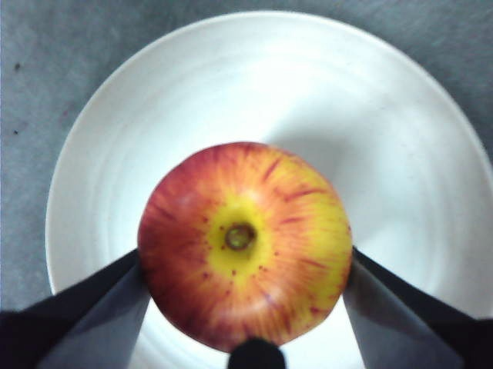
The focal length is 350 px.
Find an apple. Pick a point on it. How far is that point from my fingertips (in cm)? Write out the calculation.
Where the fingertips would meet: at (255, 266), depth ≈ 12.3 cm
Apple: at (245, 247), depth ≈ 10.0 cm
Ahead = object depth - fingertip depth = 10.0 - 12.3 = -2.3 cm
Right of the fingertips ≈ -0.3 cm
Down from the fingertips ≈ -1.1 cm
Total distance = √(ahead² + right² + down²) = √((-2.3)² + (-0.3)² + (-1.1)²) = 2.6 cm
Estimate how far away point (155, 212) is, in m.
0.104
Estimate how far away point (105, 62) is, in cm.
19.4
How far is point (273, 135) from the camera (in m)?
0.175
